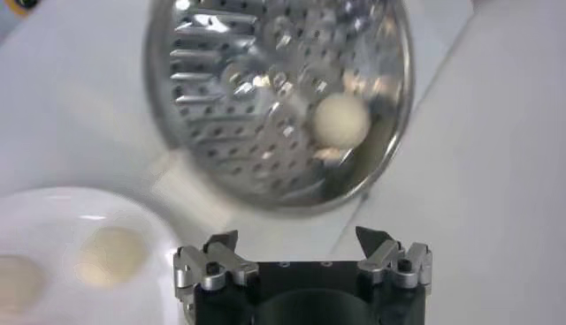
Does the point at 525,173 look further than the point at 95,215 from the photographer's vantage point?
Yes

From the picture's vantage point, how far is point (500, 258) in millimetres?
663

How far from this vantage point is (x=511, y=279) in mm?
678

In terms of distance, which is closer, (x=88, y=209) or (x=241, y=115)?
(x=241, y=115)

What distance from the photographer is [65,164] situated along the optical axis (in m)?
0.381

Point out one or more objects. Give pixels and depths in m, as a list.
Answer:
- steamer (266,98): 0.343 m
- bun (341,120): 0.364 m

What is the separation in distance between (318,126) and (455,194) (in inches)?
15.42

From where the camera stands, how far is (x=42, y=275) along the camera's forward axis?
0.377m

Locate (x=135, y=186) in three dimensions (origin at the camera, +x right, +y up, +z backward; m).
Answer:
(-0.217, -0.030, -0.420)

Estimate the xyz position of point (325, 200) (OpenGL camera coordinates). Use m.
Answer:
(0.043, -0.037, -0.318)

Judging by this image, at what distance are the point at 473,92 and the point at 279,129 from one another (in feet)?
1.522

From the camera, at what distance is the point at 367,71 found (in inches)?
15.40

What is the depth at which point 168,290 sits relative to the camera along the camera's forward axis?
43.6 centimetres

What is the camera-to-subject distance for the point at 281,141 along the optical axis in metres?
0.359

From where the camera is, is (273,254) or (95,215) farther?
(273,254)

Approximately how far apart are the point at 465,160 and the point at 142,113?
0.590m

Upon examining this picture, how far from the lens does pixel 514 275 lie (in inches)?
26.70

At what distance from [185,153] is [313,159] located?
0.572 feet
